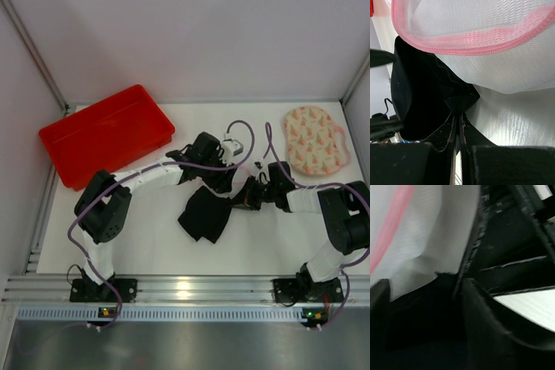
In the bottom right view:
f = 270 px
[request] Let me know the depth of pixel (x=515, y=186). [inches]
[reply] 5.0 inches from the camera.
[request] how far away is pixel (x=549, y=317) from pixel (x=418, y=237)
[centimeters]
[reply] About 16.2 centimeters.
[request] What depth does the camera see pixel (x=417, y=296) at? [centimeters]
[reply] Its depth is about 20.4 centimeters.
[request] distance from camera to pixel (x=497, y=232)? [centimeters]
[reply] Looks like 15.4 centimeters.
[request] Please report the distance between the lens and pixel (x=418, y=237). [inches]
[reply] Roughly 7.3 inches from the viewpoint.
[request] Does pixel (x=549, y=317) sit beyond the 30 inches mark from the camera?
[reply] No
